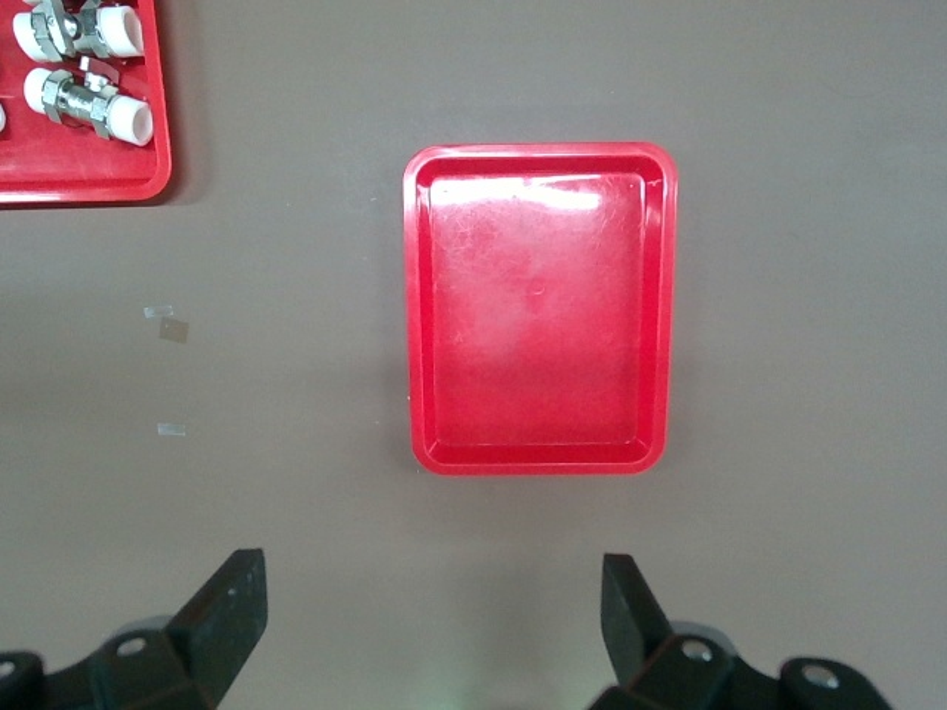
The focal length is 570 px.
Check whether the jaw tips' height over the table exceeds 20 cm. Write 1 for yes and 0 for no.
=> 1
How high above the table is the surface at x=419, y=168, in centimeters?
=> 3.0 cm
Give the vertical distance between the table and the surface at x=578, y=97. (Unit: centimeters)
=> 0.0 cm
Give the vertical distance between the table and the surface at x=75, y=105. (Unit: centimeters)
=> 4.5 cm
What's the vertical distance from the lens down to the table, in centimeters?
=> 59.9 cm
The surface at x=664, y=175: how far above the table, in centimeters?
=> 3.1 cm
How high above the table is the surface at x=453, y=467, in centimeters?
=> 3.1 cm
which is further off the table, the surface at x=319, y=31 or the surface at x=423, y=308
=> The surface at x=423, y=308
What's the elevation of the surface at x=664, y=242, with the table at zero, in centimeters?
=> 2.7 cm
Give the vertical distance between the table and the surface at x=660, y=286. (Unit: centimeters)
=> 2.8 cm
